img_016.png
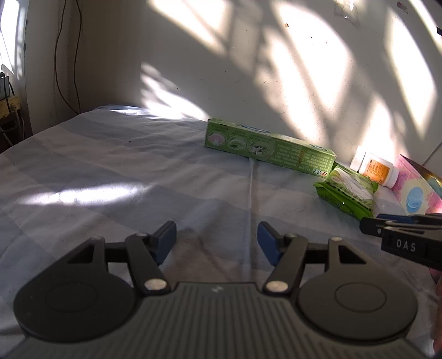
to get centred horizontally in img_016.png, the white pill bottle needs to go left.
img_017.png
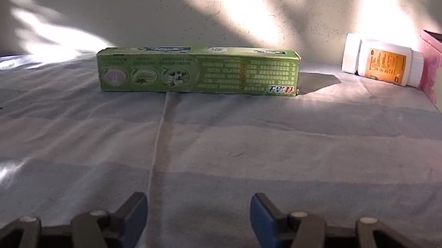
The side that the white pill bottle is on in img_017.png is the right.
